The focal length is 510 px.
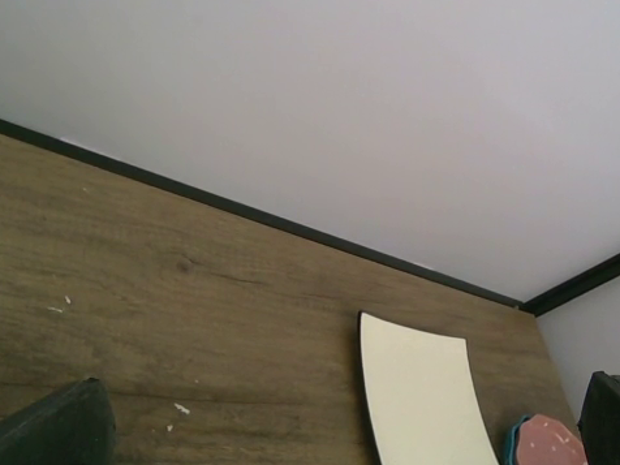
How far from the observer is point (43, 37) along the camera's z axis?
0.452 meters

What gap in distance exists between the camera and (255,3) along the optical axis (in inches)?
17.53

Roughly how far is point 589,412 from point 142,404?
0.407 meters

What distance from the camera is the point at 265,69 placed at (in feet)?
1.649

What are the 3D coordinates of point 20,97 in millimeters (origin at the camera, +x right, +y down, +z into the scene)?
(-276, -130, 500)

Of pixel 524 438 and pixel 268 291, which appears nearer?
pixel 268 291

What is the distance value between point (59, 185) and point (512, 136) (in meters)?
0.510

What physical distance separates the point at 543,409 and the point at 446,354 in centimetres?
25.7

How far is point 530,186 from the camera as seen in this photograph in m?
0.705

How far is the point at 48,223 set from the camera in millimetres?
470

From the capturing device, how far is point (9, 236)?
44.2 cm

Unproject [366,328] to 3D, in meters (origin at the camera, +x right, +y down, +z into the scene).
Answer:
(0.070, 0.118, 0.624)

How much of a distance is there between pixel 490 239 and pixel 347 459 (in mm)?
438

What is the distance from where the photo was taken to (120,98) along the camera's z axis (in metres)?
0.513

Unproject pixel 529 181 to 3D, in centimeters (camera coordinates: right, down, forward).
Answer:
(30.9, -7.1, 69.6)

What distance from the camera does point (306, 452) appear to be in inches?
19.88

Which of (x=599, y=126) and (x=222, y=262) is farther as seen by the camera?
(x=599, y=126)

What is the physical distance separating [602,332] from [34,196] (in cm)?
93.3

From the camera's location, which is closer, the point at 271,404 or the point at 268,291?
the point at 271,404

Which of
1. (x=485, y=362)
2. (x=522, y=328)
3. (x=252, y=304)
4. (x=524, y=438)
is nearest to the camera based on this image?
(x=252, y=304)

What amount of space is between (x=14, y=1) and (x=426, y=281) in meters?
0.630

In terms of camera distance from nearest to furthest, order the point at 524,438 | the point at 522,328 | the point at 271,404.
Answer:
the point at 271,404 < the point at 524,438 < the point at 522,328

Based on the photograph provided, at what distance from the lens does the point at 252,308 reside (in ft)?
1.837
